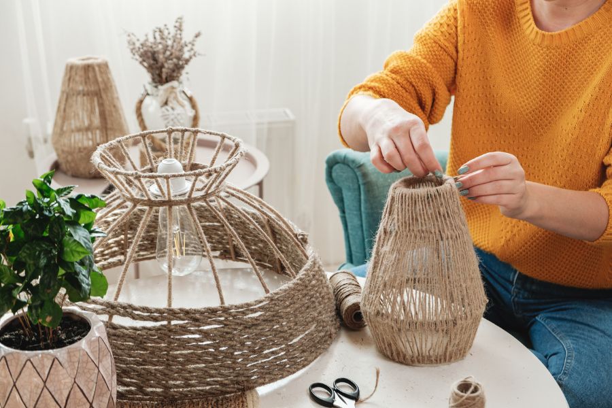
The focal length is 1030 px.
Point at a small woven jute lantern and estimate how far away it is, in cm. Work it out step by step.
Position in the image: (423, 276)
Opposite edges: (422, 178), (423, 364)
Size in pixels = √((423 - 422)² + (364 - 178)²) = 186 px
Actual size ≈ 26.0 cm
Depth = focal length · actual size / size in pixels = 1030 · 26.0 / 186 = 144.0 cm
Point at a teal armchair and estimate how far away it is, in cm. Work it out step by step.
Position in the image: (360, 199)
Opposite edges: (356, 273), (364, 153)
Size in pixels = √((364 - 356)² + (273 - 153)²) = 120 px
Actual size ≈ 23.3 cm
Depth = focal length · actual size / size in pixels = 1030 · 23.3 / 120 = 200.0 cm
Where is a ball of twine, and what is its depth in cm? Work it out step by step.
Position in the image: (347, 298)
Opposite edges: (340, 270), (355, 329)
Size in pixels = √((355 - 340)² + (329 - 270)²) = 61 px
Actual size ≈ 9.1 cm
Depth = focal length · actual size / size in pixels = 1030 · 9.1 / 61 = 153.7 cm
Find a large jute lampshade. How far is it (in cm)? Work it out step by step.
Position in the image: (86, 115)
Opposite edges: (77, 176), (94, 56)
Size in pixels = √((94 - 77)² + (176 - 56)²) = 121 px
Actual size ≈ 24.2 cm
Depth = focal length · actual size / size in pixels = 1030 · 24.2 / 121 = 206.0 cm
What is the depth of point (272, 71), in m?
2.47
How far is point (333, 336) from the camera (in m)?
1.51
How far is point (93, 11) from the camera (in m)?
2.26
